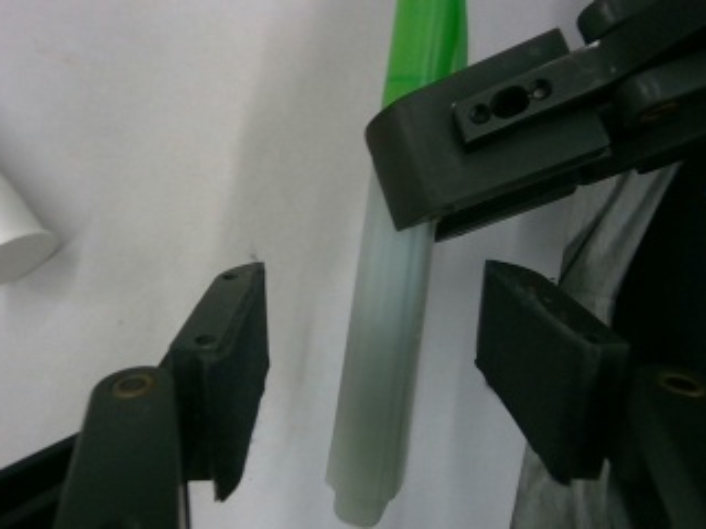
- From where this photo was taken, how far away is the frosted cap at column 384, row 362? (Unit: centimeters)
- 9.9 cm
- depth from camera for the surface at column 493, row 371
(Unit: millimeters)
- 96 mm
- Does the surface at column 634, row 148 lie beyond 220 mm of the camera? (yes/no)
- no
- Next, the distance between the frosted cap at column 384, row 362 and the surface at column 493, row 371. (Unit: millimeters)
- 22 mm
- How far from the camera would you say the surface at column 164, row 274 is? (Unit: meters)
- 0.157 m
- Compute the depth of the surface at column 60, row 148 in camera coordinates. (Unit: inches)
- 6.2 in
